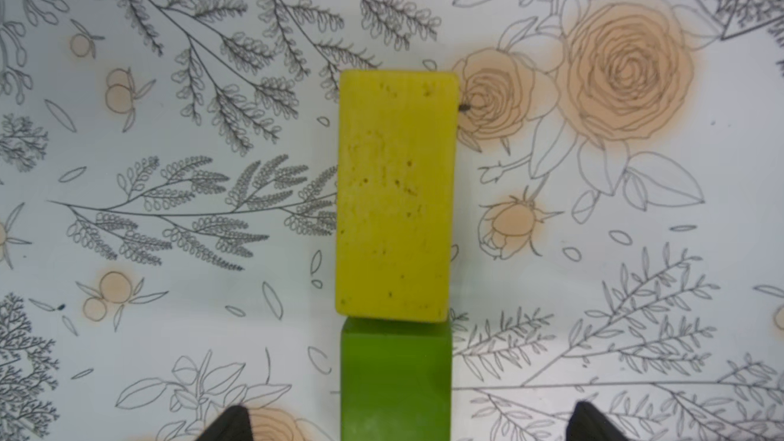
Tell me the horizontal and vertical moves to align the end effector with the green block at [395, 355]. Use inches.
Left 0.1 inches, then up 0.3 inches

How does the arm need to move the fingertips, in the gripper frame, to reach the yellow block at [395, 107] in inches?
Left 0.1 inches, then up 2.5 inches, then forward 1.4 inches

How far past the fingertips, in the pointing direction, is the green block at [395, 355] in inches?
0.5 inches

